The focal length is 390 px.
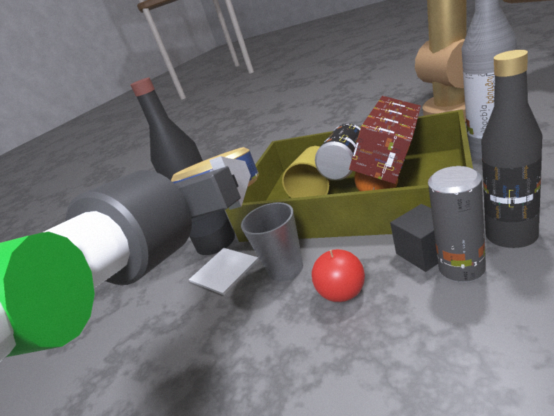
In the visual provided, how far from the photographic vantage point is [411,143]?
759 mm

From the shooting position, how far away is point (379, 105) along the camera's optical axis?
655mm

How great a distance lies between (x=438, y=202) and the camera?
42.3 centimetres

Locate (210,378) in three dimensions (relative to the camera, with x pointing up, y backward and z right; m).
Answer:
(-0.201, -0.461, -0.079)

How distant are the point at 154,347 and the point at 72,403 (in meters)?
0.114

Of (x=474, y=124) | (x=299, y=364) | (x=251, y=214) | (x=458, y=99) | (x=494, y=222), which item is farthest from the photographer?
(x=458, y=99)

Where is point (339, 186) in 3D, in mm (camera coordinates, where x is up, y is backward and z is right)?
(42, -750, 120)

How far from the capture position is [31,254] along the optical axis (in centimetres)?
19.1

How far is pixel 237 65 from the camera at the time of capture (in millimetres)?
2373

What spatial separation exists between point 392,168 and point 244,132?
73.7 centimetres

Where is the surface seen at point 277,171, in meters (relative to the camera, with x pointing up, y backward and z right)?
(0.079, -0.854, 0.001)

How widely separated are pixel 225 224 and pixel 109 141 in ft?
4.023

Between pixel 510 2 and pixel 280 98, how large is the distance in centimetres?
78.8

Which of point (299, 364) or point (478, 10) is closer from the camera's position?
point (299, 364)

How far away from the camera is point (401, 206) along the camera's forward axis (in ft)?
1.818

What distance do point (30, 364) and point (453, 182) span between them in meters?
0.634

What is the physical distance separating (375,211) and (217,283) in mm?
264

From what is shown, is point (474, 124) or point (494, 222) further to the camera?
point (474, 124)

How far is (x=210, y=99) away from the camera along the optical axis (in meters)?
1.792

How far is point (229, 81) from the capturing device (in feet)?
6.663

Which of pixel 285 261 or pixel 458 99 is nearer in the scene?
pixel 285 261

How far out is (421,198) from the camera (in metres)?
0.538

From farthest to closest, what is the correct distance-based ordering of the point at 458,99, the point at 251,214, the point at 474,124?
the point at 458,99, the point at 474,124, the point at 251,214
